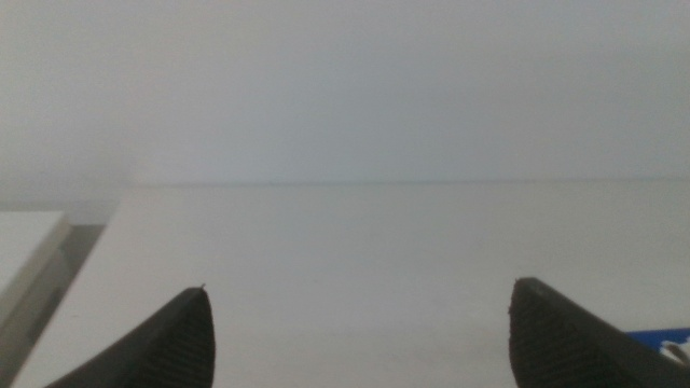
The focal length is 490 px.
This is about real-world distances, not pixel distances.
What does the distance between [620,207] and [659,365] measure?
60.7 cm

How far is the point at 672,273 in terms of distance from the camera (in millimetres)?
496

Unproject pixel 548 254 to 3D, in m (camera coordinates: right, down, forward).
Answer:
(0.210, 0.062, 0.519)

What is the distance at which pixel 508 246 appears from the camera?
0.532 m

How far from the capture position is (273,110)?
22.99 inches

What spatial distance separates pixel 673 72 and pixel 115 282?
0.680m

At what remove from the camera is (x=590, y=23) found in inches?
22.49

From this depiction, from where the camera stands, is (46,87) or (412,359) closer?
(412,359)

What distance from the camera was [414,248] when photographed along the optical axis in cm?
51.9

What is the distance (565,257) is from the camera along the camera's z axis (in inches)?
20.30

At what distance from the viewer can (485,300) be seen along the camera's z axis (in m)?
0.451

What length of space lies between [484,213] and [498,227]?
34 mm

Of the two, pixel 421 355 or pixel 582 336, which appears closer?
pixel 582 336

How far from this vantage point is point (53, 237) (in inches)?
20.66

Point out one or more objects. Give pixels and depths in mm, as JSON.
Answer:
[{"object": "mat", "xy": [658, 336], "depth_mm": 409}]

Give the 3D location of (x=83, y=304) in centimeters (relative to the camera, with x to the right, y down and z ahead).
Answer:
(-23.4, 9.5, 43.0)

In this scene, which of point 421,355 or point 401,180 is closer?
point 421,355

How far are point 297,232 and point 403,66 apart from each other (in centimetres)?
23.1
